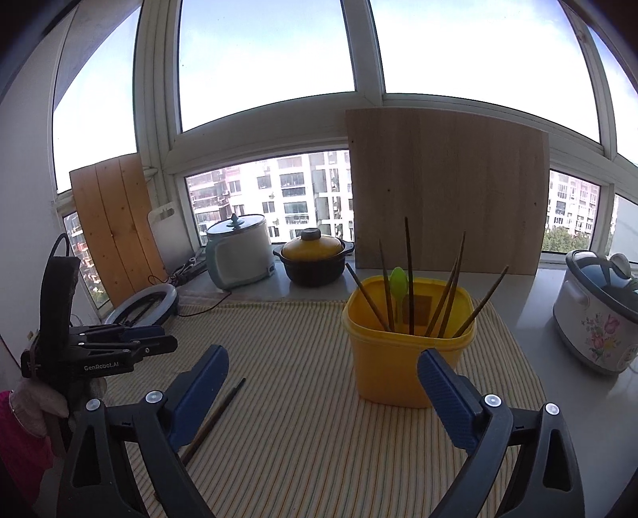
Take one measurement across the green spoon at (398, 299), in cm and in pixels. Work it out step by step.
Real size ≈ 7.5 cm
Edges: (398, 267), (398, 324)
Apparent size = 324 - 267 = 57 px
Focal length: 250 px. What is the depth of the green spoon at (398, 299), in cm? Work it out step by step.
Depth = focal length × real size / apparent size = 250 × 7.5 / 57 = 32.9 cm
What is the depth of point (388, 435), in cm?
25.0
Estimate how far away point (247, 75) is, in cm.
51.1
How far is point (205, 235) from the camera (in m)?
0.858
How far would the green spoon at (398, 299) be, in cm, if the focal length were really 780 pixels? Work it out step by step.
Depth = focal length × real size / apparent size = 780 × 7.5 / 57 = 102.6 cm
